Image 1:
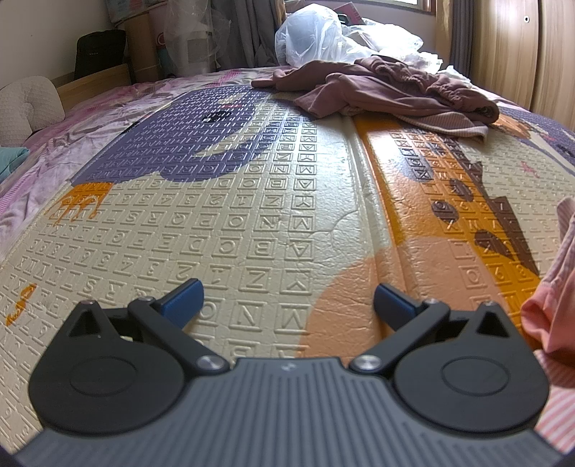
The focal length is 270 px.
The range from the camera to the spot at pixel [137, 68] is one hundred twenty-five centimetres.
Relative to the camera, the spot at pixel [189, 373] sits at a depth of six centimetres.
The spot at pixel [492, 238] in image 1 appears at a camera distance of seventeen centimetres.
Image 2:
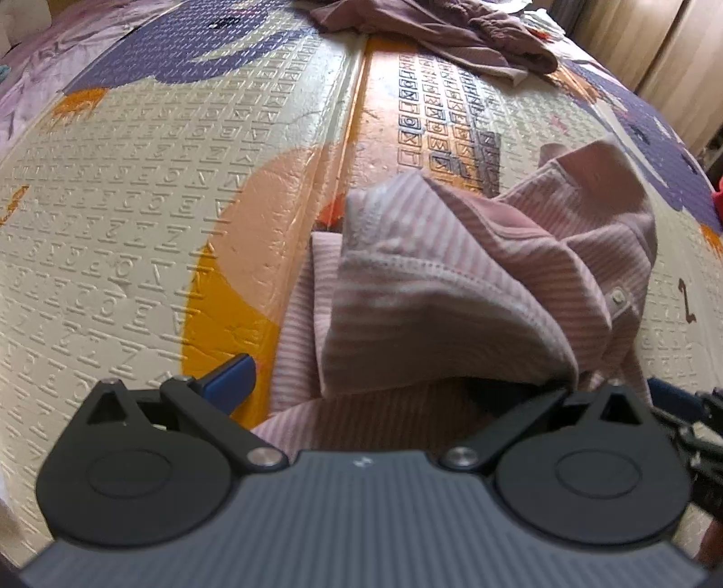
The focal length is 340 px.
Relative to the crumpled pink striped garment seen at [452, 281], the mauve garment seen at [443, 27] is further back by twenty-eight centimetres.
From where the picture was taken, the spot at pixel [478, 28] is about thirty-nine centimetres away.
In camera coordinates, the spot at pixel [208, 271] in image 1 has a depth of sixteen centimetres.
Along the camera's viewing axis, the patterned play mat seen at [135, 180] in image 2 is twenty centimetres out.
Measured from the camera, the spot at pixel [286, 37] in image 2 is thirty-four centimetres away.
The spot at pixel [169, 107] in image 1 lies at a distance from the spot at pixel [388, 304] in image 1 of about fifty-six centimetres.
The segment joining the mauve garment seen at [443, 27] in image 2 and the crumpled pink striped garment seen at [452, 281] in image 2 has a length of forty-six centimetres.
